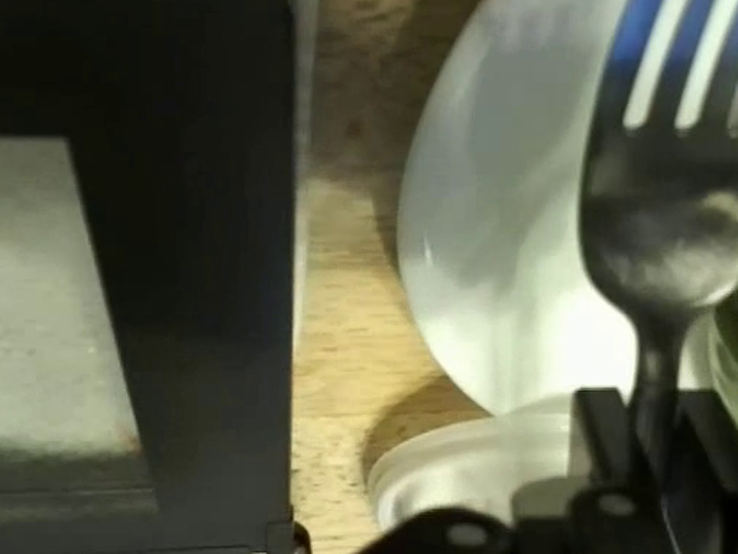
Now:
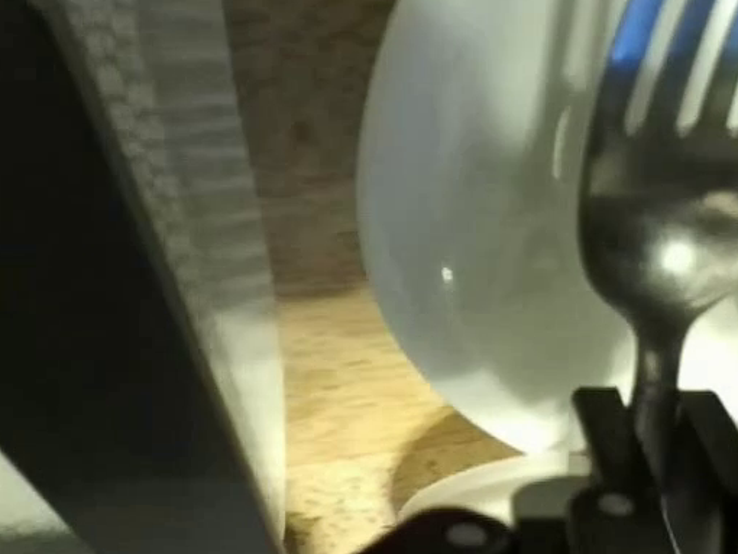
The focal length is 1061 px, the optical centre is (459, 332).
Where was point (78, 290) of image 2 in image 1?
[233, 213]
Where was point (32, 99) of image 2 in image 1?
[261, 69]
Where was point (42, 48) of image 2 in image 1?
[281, 36]
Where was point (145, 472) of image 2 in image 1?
[216, 378]
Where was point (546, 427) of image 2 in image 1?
[510, 394]
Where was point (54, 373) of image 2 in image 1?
[187, 279]
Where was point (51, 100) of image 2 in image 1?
[272, 71]
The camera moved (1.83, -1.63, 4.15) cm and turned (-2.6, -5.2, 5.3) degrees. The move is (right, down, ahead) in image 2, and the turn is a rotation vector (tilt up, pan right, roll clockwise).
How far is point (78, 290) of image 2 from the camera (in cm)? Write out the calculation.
Same point in image 1: (233, 213)
Lens distortion: small
Without the rotation = (233, 213) rotated by (2.6, 5.2, -5.3) degrees = (319, 183)
Shift in x = 319 - 78 = 241 px
Pixels from centre = 319 - 459 = -140 px
Depth = (focal length · move right - pixels from centre · move ahead) / shift = (1061 · 1.83 - (-140) · 4.15) / 241 = (1941.63 - (-581)) / 241 = 2522.63 / 241 = 10.5 cm
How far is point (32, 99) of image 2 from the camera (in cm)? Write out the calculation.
Same point in image 1: (261, 69)
Lens distortion: small
Without the rotation = (261, 69) rotated by (2.6, 5.2, -5.3) degrees = (332, 36)
Shift in x = 332 - 32 = 300 px
Pixels from centre = 332 - 459 = -127 px
Depth = (focal length · move right - pixels from centre · move ahead) / shift = (1061 · 1.83 - (-127) · 4.15) / 300 = (1941.63 - (-527.05)) / 300 = 2468.68 / 300 = 8.2 cm
